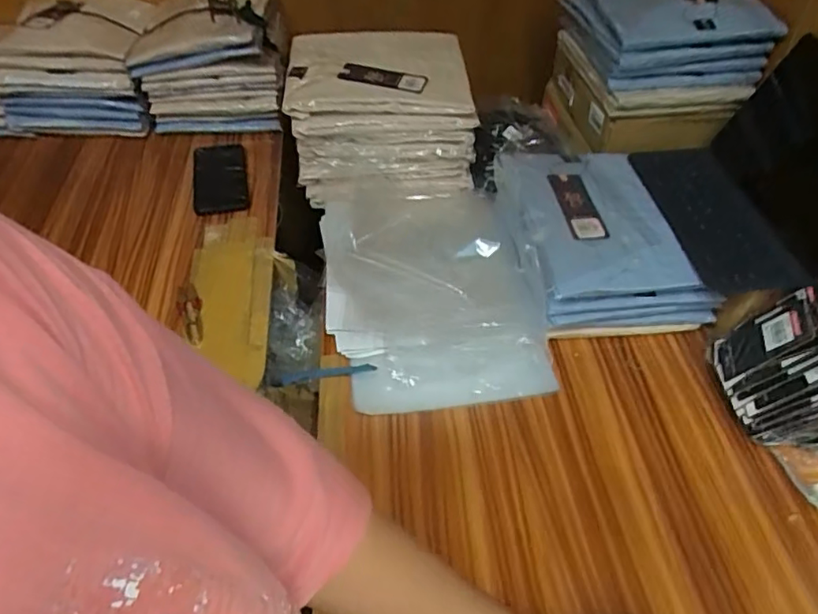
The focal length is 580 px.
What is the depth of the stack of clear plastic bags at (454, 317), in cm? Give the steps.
Edges: (325, 309), (543, 309)
True span ≈ 27.4 cm
Apparent span = 543 - 325 = 218 px
Depth = focal length · true span / apparent span = 580 · 27.4 / 218 = 72.9 cm
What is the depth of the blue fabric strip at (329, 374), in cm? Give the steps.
Edges: (269, 383), (375, 366)
True span ≈ 12.3 cm
Apparent span = √((375 - 269)² + (383 - 366)²) = 107 px
Depth = focal length · true span / apparent span = 580 · 12.3 / 107 = 66.7 cm
